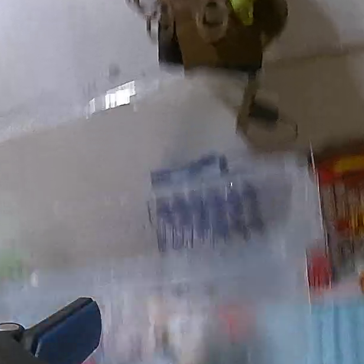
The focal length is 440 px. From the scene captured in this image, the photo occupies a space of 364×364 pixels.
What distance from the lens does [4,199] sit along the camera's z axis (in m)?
1.235

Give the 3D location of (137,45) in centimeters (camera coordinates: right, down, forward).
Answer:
(-12.0, -34.8, 109.0)

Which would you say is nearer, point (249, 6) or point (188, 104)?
point (249, 6)

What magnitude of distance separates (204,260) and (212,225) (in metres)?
0.170

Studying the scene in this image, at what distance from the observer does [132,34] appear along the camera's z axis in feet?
3.561

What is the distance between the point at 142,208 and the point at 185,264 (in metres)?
0.195

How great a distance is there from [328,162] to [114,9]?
2.215ft

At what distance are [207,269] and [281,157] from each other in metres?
0.903

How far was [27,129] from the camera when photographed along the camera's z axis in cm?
118.0

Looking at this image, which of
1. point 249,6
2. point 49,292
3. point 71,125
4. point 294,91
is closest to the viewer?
point 49,292

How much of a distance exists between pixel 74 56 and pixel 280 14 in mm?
564

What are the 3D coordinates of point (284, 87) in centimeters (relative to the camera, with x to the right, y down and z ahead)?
(24.9, -23.6, 105.3)

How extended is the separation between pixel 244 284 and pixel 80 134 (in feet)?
3.308

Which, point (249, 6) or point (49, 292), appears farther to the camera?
point (249, 6)

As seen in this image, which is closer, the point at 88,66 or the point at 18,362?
the point at 18,362

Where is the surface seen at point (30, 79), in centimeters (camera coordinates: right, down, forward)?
(-42.6, -28.4, 115.1)

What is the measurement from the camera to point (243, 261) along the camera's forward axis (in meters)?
0.212

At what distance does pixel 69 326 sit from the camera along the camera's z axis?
0.108 metres

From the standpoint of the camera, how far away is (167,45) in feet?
2.914

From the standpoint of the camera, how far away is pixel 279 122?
3.435 feet

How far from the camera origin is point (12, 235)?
125.6 cm

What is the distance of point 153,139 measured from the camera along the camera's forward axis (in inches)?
44.56

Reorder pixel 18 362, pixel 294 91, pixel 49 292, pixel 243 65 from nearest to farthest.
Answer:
pixel 18 362 → pixel 49 292 → pixel 243 65 → pixel 294 91
